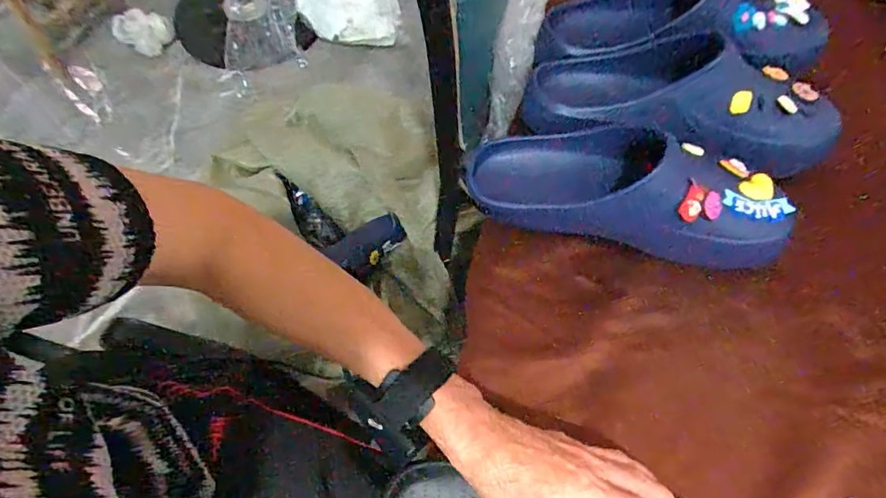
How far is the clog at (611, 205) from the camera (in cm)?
45.6
